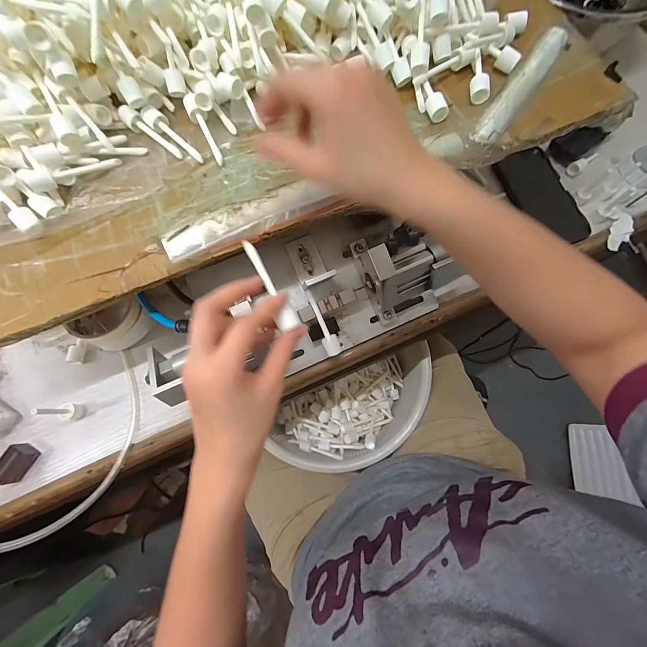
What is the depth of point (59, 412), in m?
0.363
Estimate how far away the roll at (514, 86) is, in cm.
33.3
